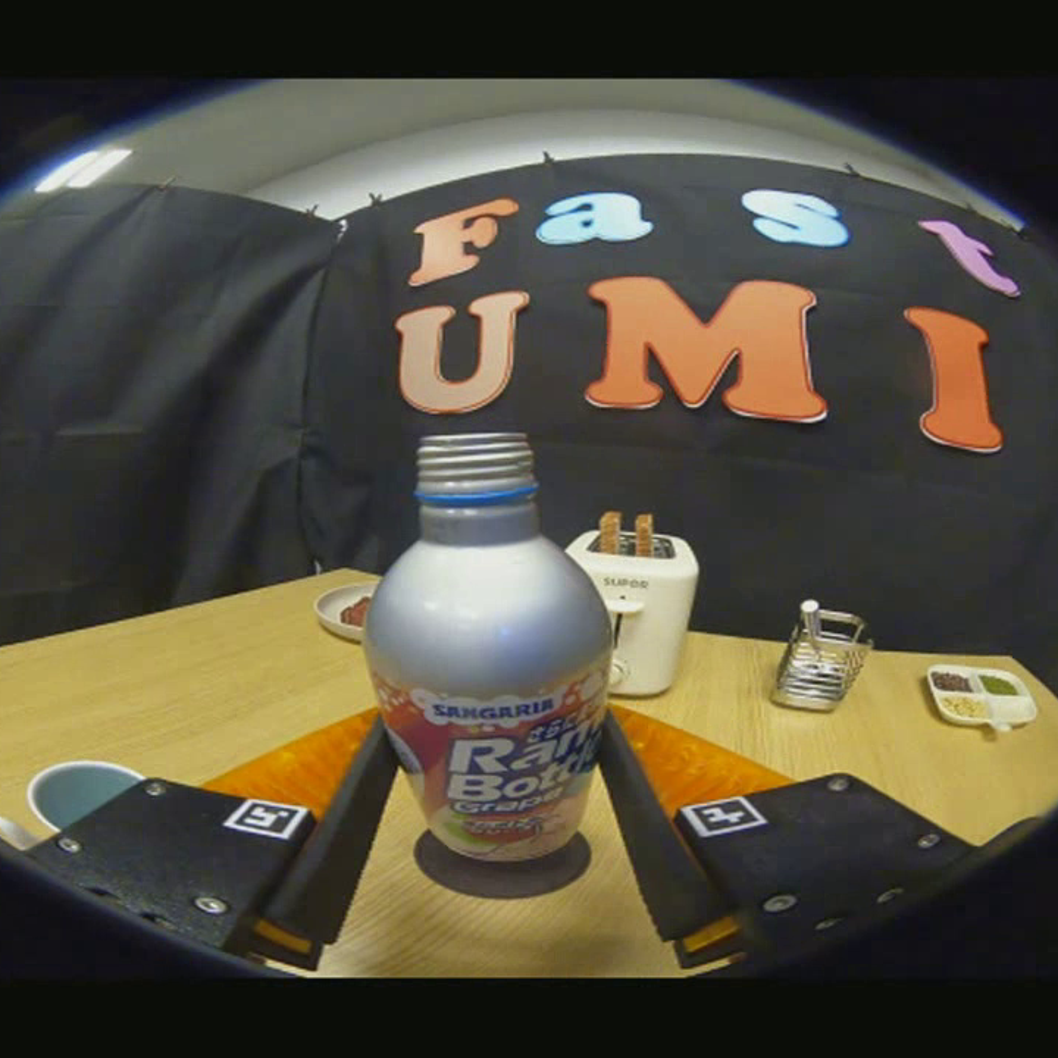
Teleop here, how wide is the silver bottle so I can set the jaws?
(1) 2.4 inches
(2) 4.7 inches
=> 1
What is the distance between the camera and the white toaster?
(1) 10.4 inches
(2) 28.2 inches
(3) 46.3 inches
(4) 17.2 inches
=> 4
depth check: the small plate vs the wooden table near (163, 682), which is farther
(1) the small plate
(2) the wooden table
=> 1
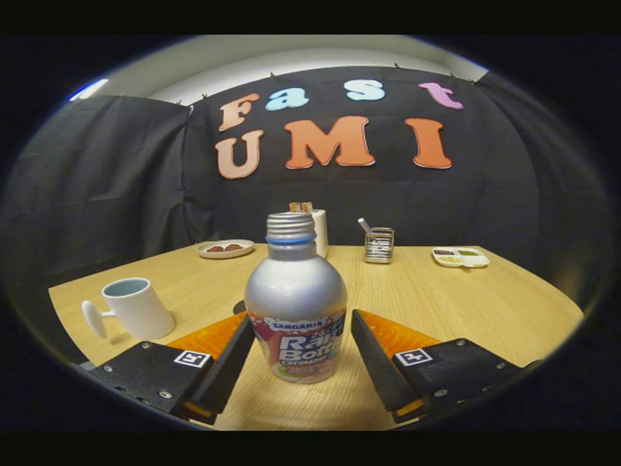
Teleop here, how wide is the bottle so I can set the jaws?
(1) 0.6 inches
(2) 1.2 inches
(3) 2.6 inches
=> 3
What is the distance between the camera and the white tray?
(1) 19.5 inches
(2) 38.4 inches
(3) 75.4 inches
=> 1
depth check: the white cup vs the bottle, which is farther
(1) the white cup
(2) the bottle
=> 1
